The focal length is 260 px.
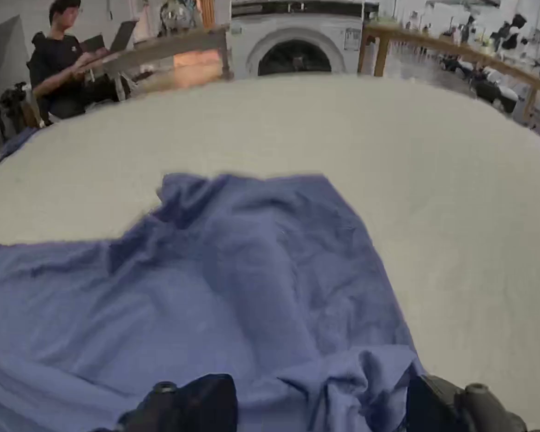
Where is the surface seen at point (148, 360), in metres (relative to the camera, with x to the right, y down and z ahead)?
(-0.095, 0.101, 0.164)

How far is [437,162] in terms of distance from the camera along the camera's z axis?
0.324m

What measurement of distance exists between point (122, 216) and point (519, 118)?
14.796 ft

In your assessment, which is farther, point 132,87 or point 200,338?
point 132,87

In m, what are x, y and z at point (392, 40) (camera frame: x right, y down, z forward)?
(0.521, -0.866, 0.996)

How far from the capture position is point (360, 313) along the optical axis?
16.7 cm

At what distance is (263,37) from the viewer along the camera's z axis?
1.056 meters

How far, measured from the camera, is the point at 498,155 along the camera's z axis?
35.4cm

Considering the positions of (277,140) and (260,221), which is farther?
(277,140)

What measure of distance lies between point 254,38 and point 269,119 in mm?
898

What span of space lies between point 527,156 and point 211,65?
176.1 cm

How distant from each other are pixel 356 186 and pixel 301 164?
0.257 ft

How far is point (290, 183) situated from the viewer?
244mm

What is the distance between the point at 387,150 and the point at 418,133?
0.112 meters

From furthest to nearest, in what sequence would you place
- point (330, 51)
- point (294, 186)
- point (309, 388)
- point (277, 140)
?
point (330, 51), point (277, 140), point (294, 186), point (309, 388)

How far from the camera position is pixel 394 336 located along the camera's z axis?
0.148 meters

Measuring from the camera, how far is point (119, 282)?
214 millimetres

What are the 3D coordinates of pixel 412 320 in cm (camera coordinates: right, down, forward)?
(10.6, 7.7, 16.4)

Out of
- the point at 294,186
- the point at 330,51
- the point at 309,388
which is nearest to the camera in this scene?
the point at 309,388

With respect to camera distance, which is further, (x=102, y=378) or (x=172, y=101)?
(x=172, y=101)

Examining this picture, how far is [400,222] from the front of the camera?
241mm

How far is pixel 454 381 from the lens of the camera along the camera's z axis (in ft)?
0.405

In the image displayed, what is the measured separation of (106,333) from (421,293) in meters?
0.266
